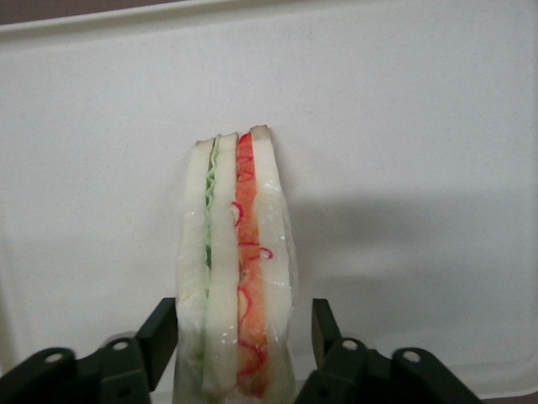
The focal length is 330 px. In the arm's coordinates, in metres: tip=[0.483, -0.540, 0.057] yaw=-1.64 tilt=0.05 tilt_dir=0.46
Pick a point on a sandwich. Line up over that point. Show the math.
Sandwich: pixel (239, 262)
Where the gripper would land: (247, 310)
Offset right in the image ≈ -0.002 m
Offset up in the image ≈ 0.029 m
Image right, in the arm's axes = (cos(yaw), sin(yaw)) = (cos(-1.64), sin(-1.64)) = (-0.069, -0.998)
Image up, in the arm's axes = (-sin(yaw), cos(yaw)) = (0.998, -0.069)
Move = offset right · image right + offset up · image up = -0.002 · (-0.069, -0.998) + 0.029 · (0.998, -0.069) = (0.029, 0.000) m
Goal = tip + move = (0.483, -0.540) + (0.029, 0.000) = (0.512, -0.540) m
Length of the move = √(0.029² + 0.000²) = 0.029 m
Lined up already (within 0.02 m)? 0.029 ≥ 0.02, so no
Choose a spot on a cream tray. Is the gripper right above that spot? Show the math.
Cream tray: pixel (420, 127)
Where the gripper would land: (247, 310)
Offset right in the image ≈ 0.106 m
Offset up in the image ≈ 0.095 m
Image right, in the arm's axes = (cos(yaw), sin(yaw)) = (cos(-1.64), sin(-1.64)) = (-0.069, -0.998)
Image up, in the arm's axes = (-sin(yaw), cos(yaw)) = (0.998, -0.069)
Move = offset right · image right + offset up · image up = 0.106 · (-0.069, -0.998) + 0.095 · (0.998, -0.069) = (0.087, -0.112) m
Goal = tip + move = (0.483, -0.540) + (0.087, -0.112) = (0.570, -0.652) m
Length of the move = √(0.087² + (-0.112)²) = 0.142 m
Lined up (within 0.02 m)? 0.142 ≥ 0.02, so no
